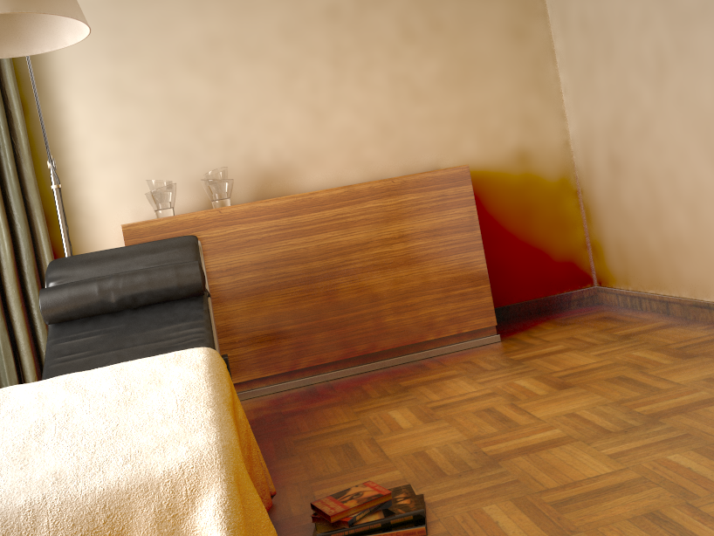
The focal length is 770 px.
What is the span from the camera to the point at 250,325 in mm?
3623

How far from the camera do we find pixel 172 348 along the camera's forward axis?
2.67 m

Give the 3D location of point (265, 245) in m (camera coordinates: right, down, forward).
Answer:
(-0.43, -0.11, 3.62)

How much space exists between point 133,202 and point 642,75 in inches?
101

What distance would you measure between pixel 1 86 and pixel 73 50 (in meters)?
0.43

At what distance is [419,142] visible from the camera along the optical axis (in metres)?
4.18

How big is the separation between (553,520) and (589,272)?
279 centimetres

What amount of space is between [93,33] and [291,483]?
8.49ft

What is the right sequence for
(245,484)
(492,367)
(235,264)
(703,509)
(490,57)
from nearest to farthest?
(245,484), (703,509), (492,367), (235,264), (490,57)

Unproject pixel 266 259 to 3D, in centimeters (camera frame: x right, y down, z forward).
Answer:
(-42, -4, 362)

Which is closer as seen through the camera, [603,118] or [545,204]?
[603,118]

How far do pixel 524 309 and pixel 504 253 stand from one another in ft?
1.09

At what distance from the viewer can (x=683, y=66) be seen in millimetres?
3233

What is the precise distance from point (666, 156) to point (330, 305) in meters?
1.71

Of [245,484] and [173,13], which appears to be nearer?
[245,484]

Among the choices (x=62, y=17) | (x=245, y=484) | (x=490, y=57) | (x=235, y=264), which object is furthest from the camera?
(x=490, y=57)

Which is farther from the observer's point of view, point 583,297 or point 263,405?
point 583,297

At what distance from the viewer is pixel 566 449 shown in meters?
2.25

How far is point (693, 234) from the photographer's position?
11.2 ft

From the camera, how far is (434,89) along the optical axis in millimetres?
4185

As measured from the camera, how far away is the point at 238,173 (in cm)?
401

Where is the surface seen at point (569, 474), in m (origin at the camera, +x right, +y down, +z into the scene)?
(0.56, 0.54, 2.06)

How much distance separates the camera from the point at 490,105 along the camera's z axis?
425cm
